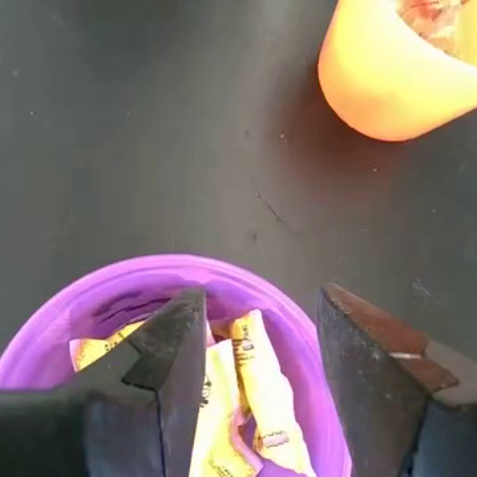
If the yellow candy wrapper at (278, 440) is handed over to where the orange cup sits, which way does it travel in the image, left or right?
right

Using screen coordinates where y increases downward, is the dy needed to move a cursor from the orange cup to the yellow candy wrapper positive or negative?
positive

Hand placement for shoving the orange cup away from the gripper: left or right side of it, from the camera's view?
left

